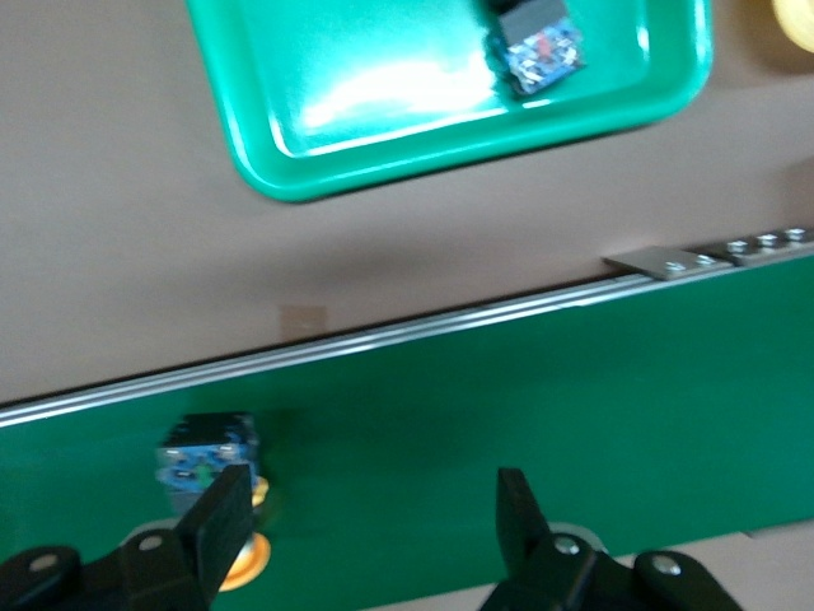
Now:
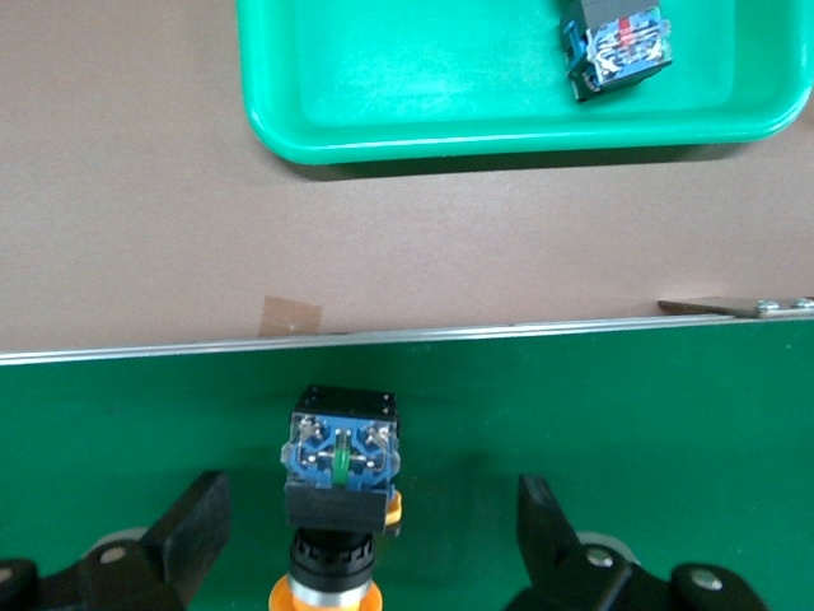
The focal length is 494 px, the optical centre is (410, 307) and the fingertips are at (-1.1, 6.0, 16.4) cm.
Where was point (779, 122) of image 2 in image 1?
[683, 101]
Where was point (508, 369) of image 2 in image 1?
[474, 353]
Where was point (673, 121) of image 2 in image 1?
[596, 111]
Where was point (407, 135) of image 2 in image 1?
[372, 161]
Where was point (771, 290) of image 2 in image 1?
[699, 233]
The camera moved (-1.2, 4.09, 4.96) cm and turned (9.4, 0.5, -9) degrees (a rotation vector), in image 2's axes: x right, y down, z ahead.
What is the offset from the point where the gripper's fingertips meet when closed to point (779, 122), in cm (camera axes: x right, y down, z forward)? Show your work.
In image 1: (683, 101)
Lens distortion: small
Corrected for the turn = (683, 101) rotated by (-9.4, -0.5, 9) degrees = (686, 233)
Parallax in y = 233 - 122 = 111 px
Pixels from centre = 233 - 307 = -74 px
Depth = (focal length * move down - pixels from centre * move ahead) / parallax = (494 * 4.09 - (-74) * 4.96) / 111 = (2020.46 - (-367.04)) / 111 = 2387.5 / 111 = 21.5 cm
Right of the camera: about 16.3 cm
Down from the camera: about -8.1 cm
From the fingertips = (right, down, depth) - fingertips = (16.3, -8.1, 21.5) - (-1.1, 6.0, 16.4) = (17.4, -14.1, 5.1) cm
Between the fingers? no
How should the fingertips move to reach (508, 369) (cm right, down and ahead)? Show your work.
In image 1: (474, 353)
Lens distortion: small
Corrected for the turn = (474, 353) rotated by (-9.4, -0.5, 9) degrees = (457, 446)
Parallax in y = 446 - 369 = 77 px
Pixels from centre = 446 - 307 = 139 px
Depth = (focal length * move down - pixels from centre * move ahead) / parallax = (494 * 4.09 - 139 * 4.96) / 77 = (2020.46 - 689.44) / 77 = 1331.02 / 77 = 17.3 cm
Right of the camera = (x - centre x) * depth / focal length = (508 - 410) * 17.3 / 494 = 3.4 cm
Down from the camera = (y - centre y) * depth / focal length = (369 - 307) * 17.3 / 494 = 2.2 cm
From the fingertips = (right, down, depth) - fingertips = (3.4, 2.2, 17.3) - (-1.1, 6.0, 16.4) = (4.5, -3.8, 0.9) cm
Between the fingers? no
